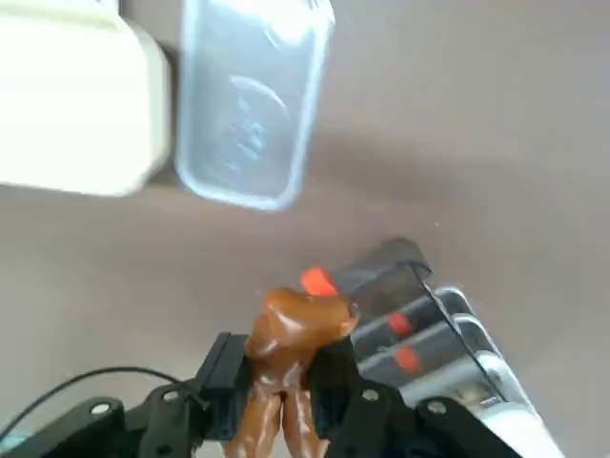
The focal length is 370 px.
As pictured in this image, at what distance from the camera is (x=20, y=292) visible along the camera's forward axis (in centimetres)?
41.1

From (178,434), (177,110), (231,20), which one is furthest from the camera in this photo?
(177,110)

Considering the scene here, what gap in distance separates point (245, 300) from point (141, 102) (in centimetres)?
22.7

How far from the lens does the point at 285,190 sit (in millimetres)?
341

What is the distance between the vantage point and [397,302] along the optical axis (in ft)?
1.250

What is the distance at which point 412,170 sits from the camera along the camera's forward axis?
327 millimetres

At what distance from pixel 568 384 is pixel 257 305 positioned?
354 millimetres

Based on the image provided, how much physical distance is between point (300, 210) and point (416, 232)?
11.2 cm

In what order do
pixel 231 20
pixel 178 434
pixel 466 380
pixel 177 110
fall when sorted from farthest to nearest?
pixel 177 110 > pixel 231 20 > pixel 466 380 > pixel 178 434

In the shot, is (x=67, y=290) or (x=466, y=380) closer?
(x=466, y=380)

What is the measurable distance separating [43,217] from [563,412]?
0.608 m

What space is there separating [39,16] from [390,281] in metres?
0.356

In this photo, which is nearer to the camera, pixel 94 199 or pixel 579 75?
pixel 579 75

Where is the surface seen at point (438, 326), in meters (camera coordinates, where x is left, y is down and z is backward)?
(-0.118, 0.084, -0.330)

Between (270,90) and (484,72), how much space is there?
0.571ft

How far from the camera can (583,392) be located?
0.408m

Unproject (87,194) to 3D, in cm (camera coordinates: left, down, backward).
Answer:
(21.6, -3.8, -35.8)

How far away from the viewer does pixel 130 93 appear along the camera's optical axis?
10.69 inches

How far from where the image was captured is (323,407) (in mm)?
111

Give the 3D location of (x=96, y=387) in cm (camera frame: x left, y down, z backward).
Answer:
(26.6, 19.5, -46.0)

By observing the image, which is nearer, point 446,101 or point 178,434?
point 178,434

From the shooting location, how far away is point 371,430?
3.35 inches

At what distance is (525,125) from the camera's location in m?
0.306
